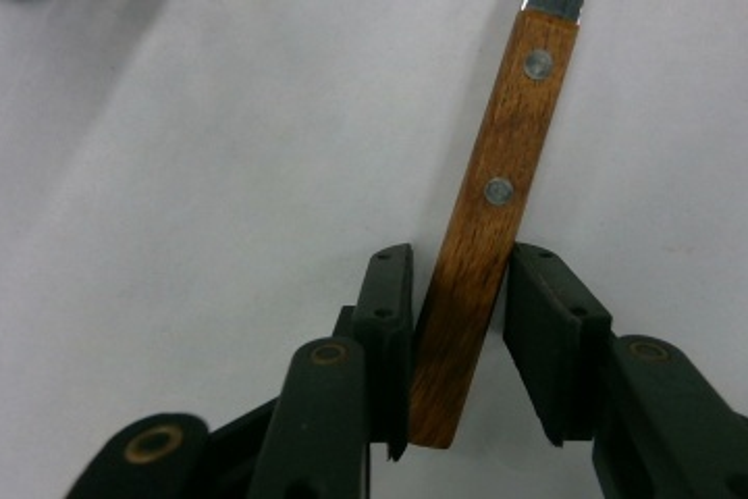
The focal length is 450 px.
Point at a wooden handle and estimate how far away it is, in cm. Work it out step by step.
Position in the image: (483, 225)
Endpoints: (451, 220), (513, 239)
Span in pixels = √((513 − 451)² + (239 − 220)²) = 65 px
True span ≈ 1.3 cm
Depth = focal length × true span ÷ span in pixels = 450 × 1.3 ÷ 65 = 9.0 cm
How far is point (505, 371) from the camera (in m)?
0.111
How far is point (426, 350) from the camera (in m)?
0.093
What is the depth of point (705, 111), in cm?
10.5
